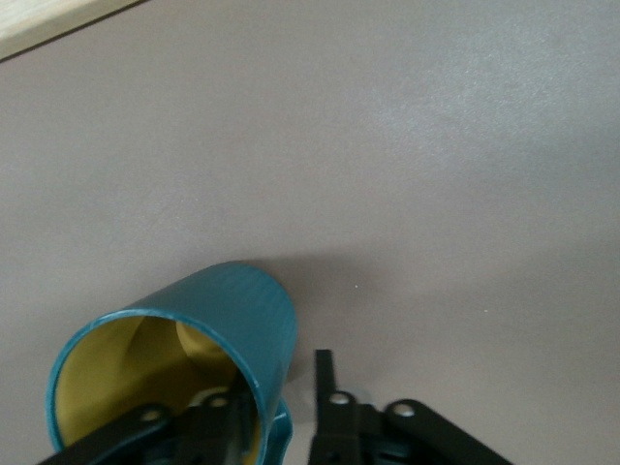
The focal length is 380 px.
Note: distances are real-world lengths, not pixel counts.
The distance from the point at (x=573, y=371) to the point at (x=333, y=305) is 13.3 centimeters.
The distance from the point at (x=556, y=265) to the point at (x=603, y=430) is 9.5 centimeters.
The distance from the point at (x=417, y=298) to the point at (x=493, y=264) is 4.4 centimeters.
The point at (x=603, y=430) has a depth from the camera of 20.1 centimeters.
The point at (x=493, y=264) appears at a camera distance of 19.8 centimeters.
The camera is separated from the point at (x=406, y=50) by 19.1 centimeters.
